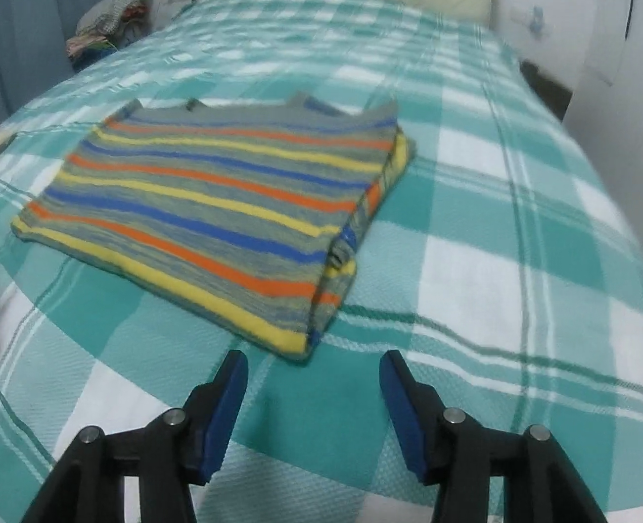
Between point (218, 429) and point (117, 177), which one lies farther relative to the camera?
point (117, 177)

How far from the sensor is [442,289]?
0.596 ft

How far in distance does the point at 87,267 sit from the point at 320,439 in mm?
206

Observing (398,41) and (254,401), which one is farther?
(398,41)

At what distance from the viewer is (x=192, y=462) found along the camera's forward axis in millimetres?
58

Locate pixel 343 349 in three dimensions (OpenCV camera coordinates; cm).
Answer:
(1.2, 4.7, 15.8)

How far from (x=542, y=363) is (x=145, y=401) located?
0.770 ft

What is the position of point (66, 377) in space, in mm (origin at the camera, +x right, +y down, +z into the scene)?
(-160, 71, 130)

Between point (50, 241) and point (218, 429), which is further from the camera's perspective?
point (50, 241)

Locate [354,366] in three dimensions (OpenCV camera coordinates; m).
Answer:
(0.018, 0.054, 0.151)

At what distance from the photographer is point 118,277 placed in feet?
0.589

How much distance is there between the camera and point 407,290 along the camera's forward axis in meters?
0.181

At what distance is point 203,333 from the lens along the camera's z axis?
6.23 inches

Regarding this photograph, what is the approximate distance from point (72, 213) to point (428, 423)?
0.327 m

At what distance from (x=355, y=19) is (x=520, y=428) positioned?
134.7 centimetres

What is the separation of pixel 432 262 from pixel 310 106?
0.723ft

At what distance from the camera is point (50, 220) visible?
22.0cm

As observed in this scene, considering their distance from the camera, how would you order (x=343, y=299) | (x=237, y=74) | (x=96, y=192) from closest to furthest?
1. (x=343, y=299)
2. (x=96, y=192)
3. (x=237, y=74)

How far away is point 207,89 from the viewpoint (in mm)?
395

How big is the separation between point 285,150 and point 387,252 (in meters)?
0.139

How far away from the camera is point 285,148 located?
26.7 cm

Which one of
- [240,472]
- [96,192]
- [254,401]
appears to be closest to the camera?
[240,472]

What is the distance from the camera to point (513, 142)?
29.7 cm
